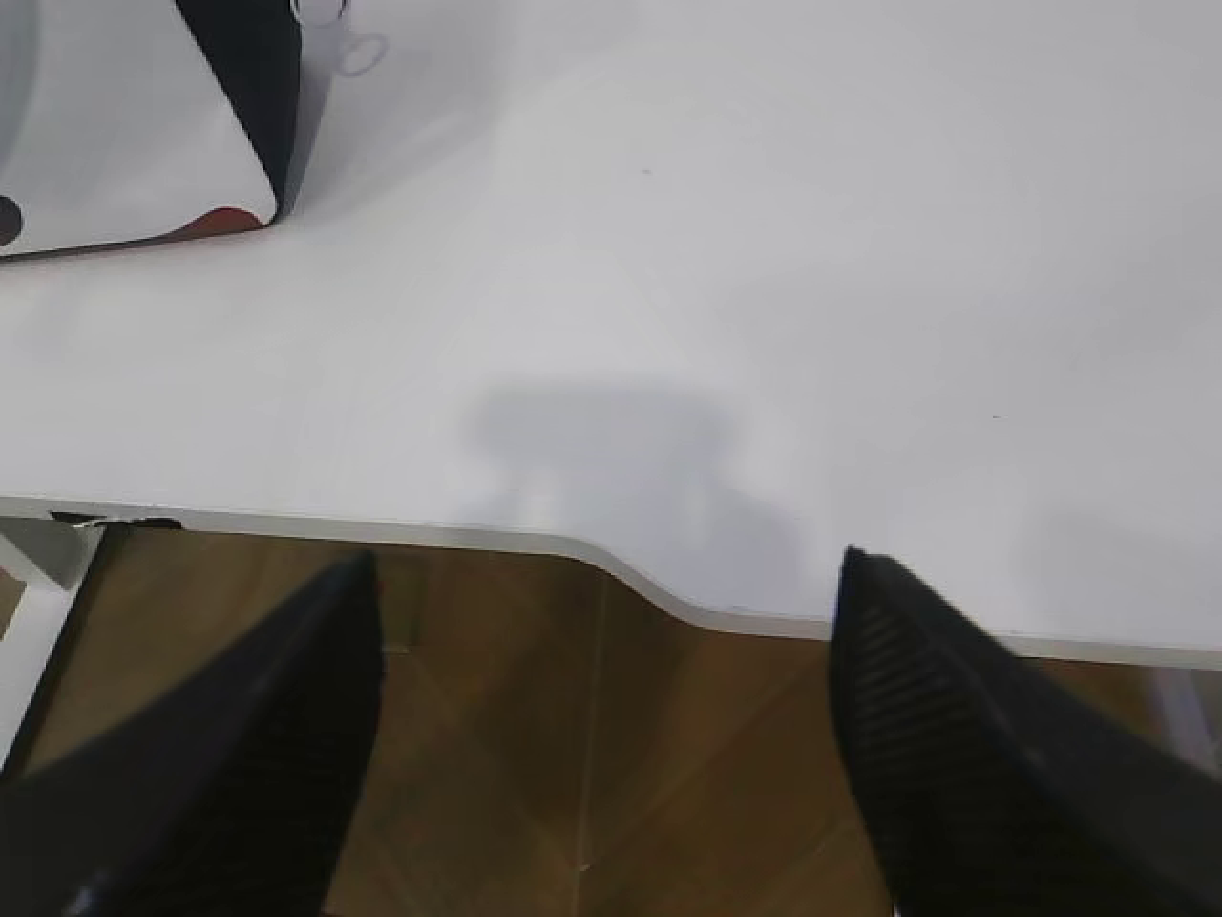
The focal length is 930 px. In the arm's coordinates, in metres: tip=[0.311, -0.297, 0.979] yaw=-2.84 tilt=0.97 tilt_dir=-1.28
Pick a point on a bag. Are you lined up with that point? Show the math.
Bag: pixel (149, 109)
Where the gripper would land if lowered straight down: (588, 836)
Gap right in the image ≈ -0.172 m
Gap up in the image ≈ 0.257 m
Image right, in the arm's axes = (cos(yaw), sin(yaw)) = (cos(-2.84), sin(-2.84)) = (-0.955, -0.297)
Image up, in the arm's axes = (-sin(yaw), cos(yaw)) = (0.297, -0.955)
Move = gap right × image right + gap up × image up = -0.172 × (-0.955, -0.297) + 0.257 × (0.297, -0.955) = (0.241, -0.194) m
New position = tip + move = (0.311, -0.297) + (0.241, -0.194) = (0.552, -0.491) m
Length of the move = √(0.241² + (-0.194)²) = 0.309 m
Lined up (within 0.02 m)? 0.309 ≥ 0.02, so no
